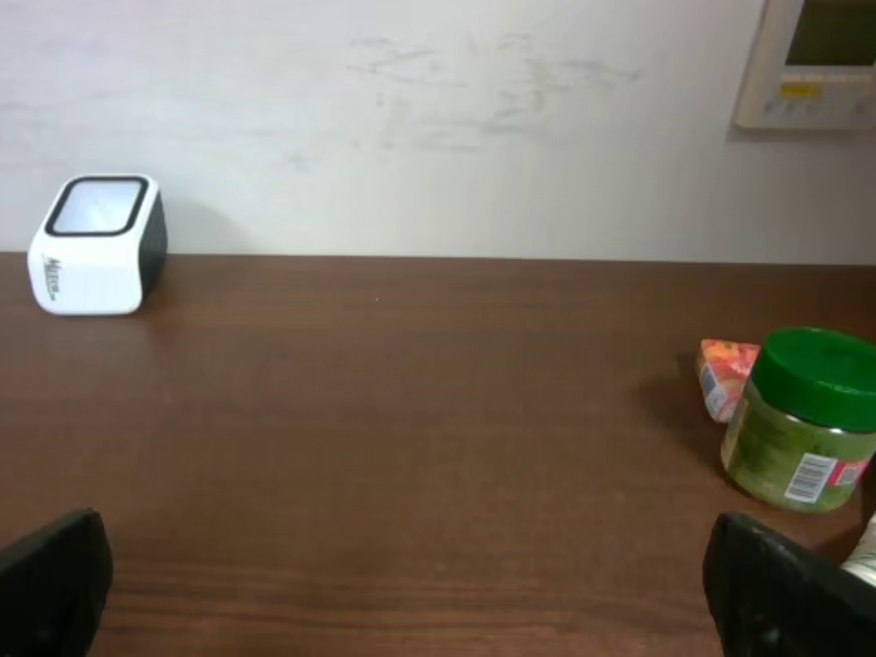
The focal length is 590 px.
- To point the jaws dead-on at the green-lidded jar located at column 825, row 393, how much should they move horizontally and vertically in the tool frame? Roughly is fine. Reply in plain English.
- To line the gripper up with the green-lidded jar located at column 825, row 393 in its own frame, it should move 8 inches to the right and 3 inches down.
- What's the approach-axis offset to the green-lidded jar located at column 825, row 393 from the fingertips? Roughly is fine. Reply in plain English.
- For the fingertips to be even with the green-lidded jar located at column 825, row 393, the arm must advance 7 inches.
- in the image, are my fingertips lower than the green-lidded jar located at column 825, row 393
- Yes.
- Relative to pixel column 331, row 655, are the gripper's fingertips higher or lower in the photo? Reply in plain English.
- The gripper's fingertips are higher in the photo.
